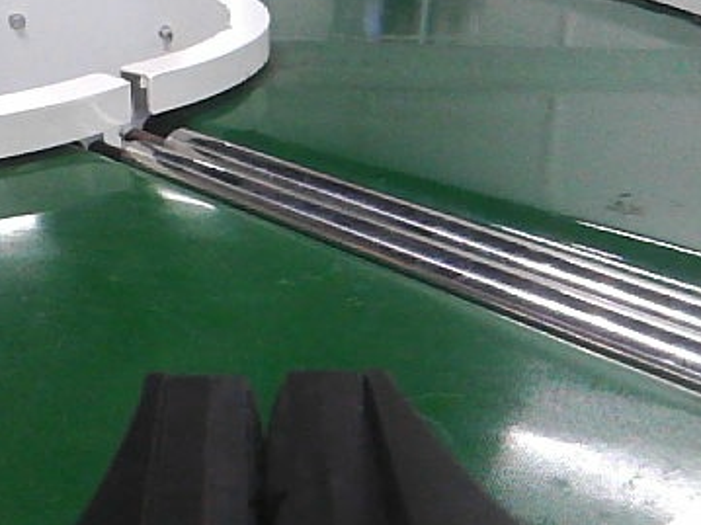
1. Give me the range from the camera to the surface at (598, 467).
(A) 395 mm
(B) 1818 mm
(C) 847 mm
(D) 3902 mm
(A)
2. For this image, determine the depth of the surface at (639, 32).
(A) 675 mm
(B) 1538 mm
(C) 1019 mm
(C)
3. Measure how far the surface at (598, 467) and the surface at (639, 32) are from each other.
(A) 194 mm
(B) 376 mm
(C) 100 mm
(D) 728 mm
(D)
4. Which lies at the greater depth: the surface at (239, 426) or the surface at (498, 463)?
(A) the surface at (498, 463)
(B) the surface at (239, 426)
(A)
5. Tell me how far into the scene the surface at (477, 65) sits, measured from the camera.
(A) 900 mm
(B) 1665 mm
(A)
6. For this image, determine the depth of the surface at (92, 196).
(A) 1095 mm
(B) 602 mm
(C) 1993 mm
(B)
7. From where this photo was taken, how far away is the surface at (252, 444)?
(A) 27 mm
(B) 53 mm
(C) 103 mm
(C)
8. Any idea how far the surface at (477, 65) is from the surface at (498, 463)?
(A) 192 mm
(B) 332 mm
(C) 574 mm
(C)
